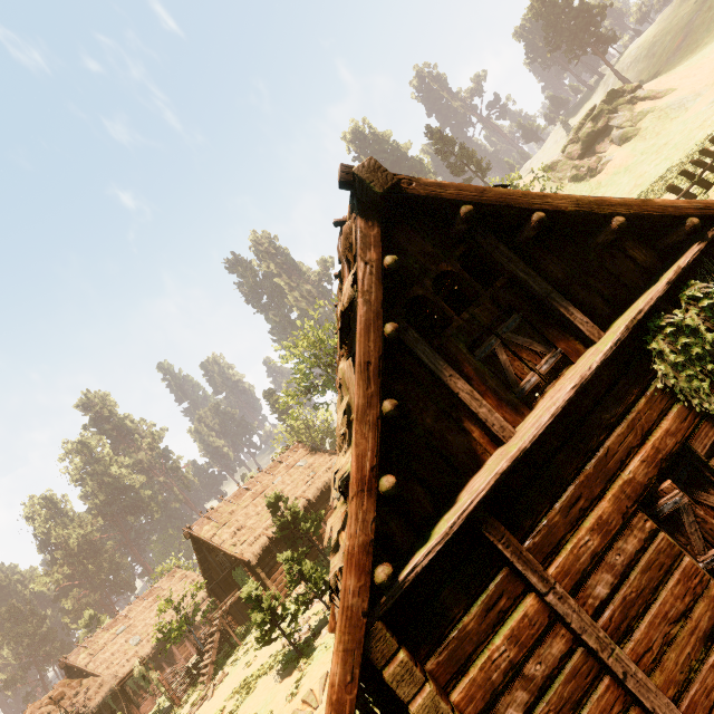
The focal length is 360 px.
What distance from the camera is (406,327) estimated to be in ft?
16.7

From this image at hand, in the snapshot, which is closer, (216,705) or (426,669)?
(426,669)

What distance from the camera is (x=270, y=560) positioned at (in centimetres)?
2389

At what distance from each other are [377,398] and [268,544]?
24.4m

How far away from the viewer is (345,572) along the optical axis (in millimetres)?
3826

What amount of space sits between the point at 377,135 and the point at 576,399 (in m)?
90.4

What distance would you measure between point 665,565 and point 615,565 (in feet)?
2.03

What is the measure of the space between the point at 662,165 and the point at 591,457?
3775 cm

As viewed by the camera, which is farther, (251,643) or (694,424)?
(251,643)

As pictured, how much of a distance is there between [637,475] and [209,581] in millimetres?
31904

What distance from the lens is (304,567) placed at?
16.6 m

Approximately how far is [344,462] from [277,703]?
550 inches

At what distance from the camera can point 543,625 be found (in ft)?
13.0

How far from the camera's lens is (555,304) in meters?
5.32

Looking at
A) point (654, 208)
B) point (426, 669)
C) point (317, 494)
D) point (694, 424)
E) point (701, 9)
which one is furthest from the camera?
point (701, 9)

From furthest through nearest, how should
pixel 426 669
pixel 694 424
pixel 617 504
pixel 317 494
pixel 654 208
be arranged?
pixel 317 494
pixel 654 208
pixel 694 424
pixel 617 504
pixel 426 669

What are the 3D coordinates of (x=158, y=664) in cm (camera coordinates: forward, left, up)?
(3189, 1769, -2746)

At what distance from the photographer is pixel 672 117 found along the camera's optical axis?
1375 inches

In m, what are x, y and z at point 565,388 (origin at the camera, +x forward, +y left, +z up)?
(4.68, -2.73, -0.42)

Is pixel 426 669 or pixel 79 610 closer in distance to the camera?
pixel 426 669

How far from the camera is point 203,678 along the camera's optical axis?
19.8 metres

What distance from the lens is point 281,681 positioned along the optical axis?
14219 mm

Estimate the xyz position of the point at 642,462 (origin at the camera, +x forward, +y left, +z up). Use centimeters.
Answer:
(451, -360, -133)
